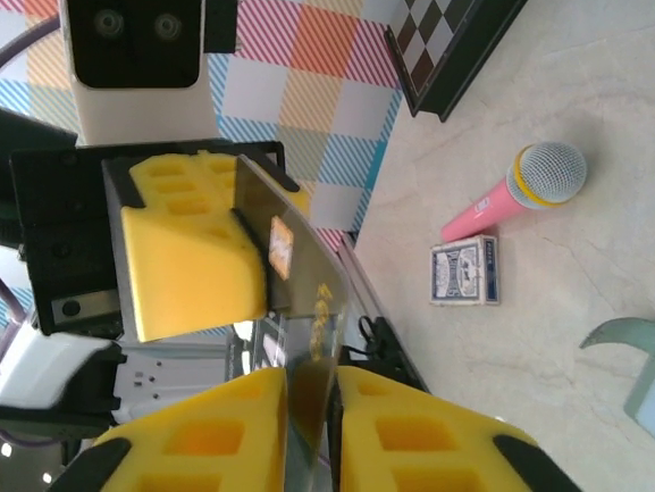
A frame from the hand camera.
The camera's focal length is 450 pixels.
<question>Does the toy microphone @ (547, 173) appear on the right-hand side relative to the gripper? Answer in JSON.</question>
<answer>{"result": true}</answer>
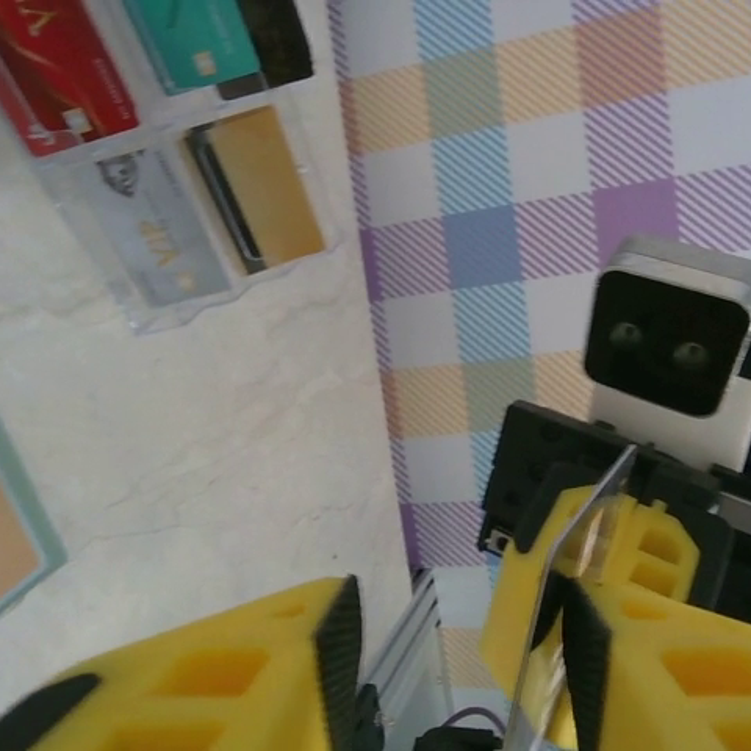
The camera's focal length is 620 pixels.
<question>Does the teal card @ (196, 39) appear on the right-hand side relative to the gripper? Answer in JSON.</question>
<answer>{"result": false}</answer>
